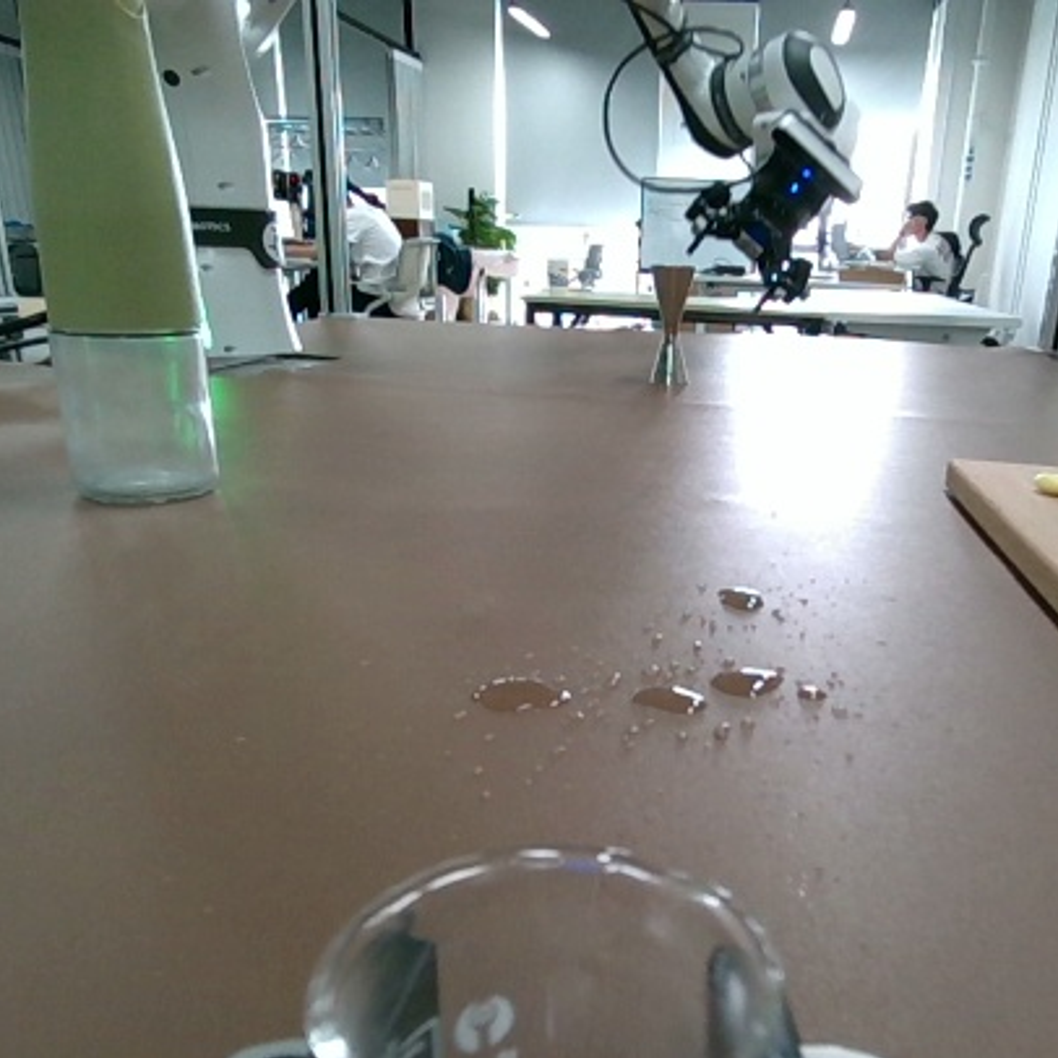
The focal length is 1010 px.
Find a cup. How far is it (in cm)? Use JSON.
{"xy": [545, 1028], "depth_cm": 14.3}
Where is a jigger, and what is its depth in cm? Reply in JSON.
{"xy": [673, 280], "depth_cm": 99.5}
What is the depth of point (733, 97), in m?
1.036
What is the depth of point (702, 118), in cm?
105.5
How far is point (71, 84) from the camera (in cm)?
45.0
